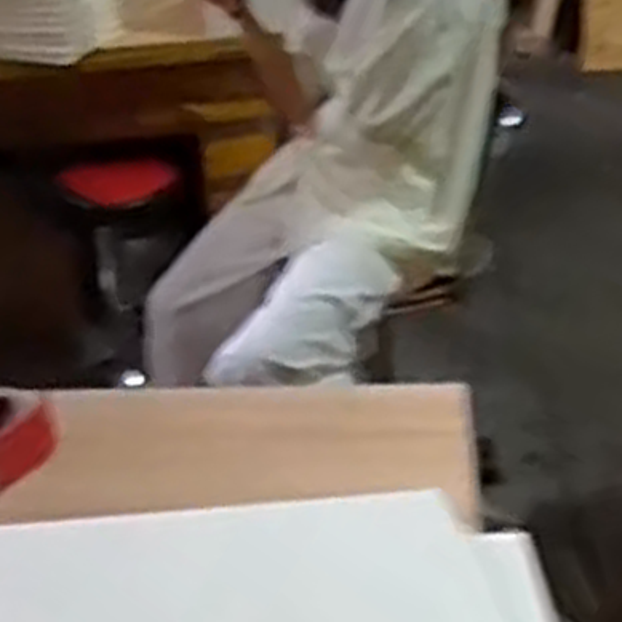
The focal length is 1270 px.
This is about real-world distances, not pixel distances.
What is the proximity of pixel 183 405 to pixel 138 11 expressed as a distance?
64.16 inches

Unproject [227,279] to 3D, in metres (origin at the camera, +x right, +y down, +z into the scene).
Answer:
(-0.148, -0.055, 2.236)

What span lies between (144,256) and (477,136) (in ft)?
3.605

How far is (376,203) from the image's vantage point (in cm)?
203.2

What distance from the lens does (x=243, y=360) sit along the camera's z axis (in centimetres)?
192.5

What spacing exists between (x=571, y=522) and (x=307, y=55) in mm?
899

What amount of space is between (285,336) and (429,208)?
303 millimetres

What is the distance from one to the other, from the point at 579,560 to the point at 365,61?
2.935 feet

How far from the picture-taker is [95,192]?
2.754 m

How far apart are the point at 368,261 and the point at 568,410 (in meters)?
1.113

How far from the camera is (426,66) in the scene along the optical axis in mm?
1934

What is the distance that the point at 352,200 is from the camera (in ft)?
6.740

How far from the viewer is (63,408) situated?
4.276 ft

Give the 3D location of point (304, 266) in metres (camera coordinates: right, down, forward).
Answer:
(-0.012, -0.067, 1.965)

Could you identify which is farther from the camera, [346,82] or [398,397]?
[346,82]

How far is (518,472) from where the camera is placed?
8.505ft

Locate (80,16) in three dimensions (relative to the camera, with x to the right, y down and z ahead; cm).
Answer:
(-47.9, -60.7, 264.0)

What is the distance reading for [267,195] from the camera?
7.090 feet

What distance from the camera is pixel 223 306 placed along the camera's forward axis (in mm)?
2255
